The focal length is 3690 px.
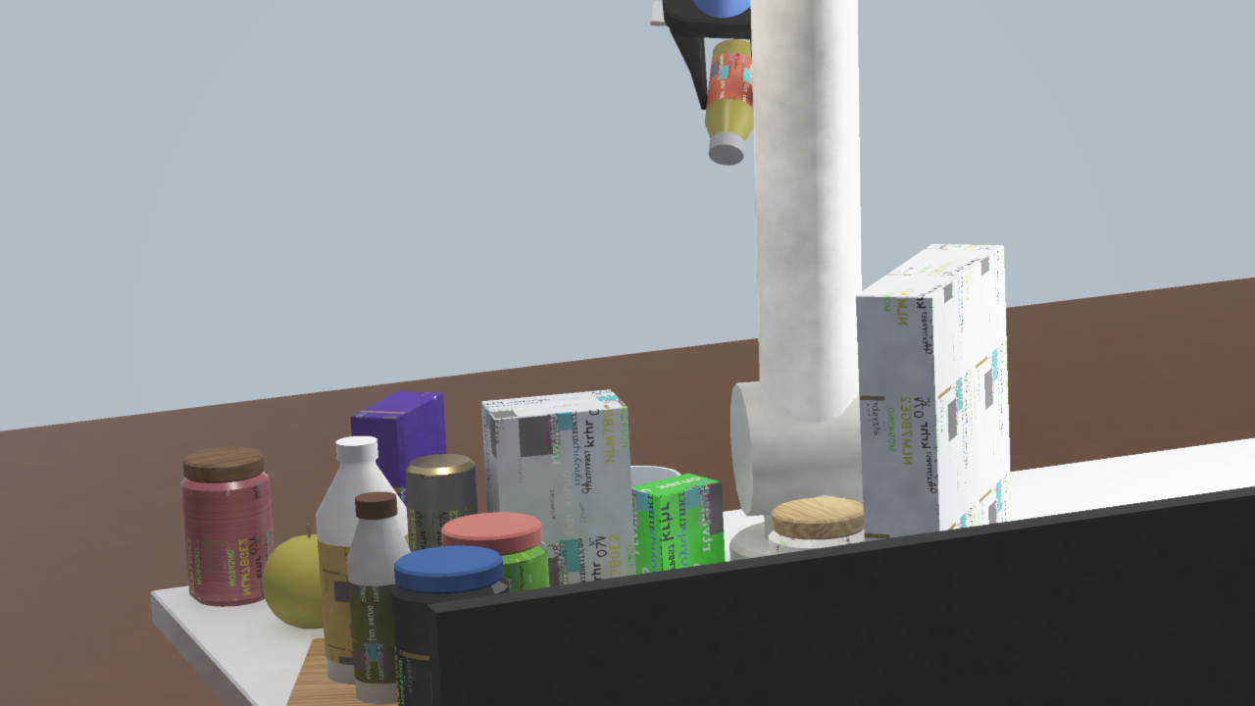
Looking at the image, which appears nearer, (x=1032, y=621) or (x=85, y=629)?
(x=1032, y=621)

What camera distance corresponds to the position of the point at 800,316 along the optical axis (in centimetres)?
283.2

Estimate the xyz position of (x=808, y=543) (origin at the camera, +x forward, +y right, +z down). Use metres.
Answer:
(2.712, 0.133, 0.140)

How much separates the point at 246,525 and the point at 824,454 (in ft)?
1.51

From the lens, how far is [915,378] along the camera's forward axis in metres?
2.55

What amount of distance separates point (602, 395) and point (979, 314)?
1.058 ft

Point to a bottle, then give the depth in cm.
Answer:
(375, 595), 263.5 cm

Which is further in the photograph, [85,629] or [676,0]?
[85,629]

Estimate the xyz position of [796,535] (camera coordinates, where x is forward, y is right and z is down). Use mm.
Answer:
(2715, 124, 134)

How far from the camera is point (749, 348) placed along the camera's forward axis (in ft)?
24.88

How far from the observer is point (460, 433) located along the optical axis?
6.96 m

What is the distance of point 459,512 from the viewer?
278.4 cm

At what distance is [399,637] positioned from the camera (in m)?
2.58

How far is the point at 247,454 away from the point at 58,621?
296.2cm

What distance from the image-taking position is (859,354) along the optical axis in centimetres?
255.7

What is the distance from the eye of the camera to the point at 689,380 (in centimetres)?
731.0

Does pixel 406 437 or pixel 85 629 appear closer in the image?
pixel 406 437

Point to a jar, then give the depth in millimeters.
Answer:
[226, 525], 2912 millimeters

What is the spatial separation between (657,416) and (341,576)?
4341 millimetres
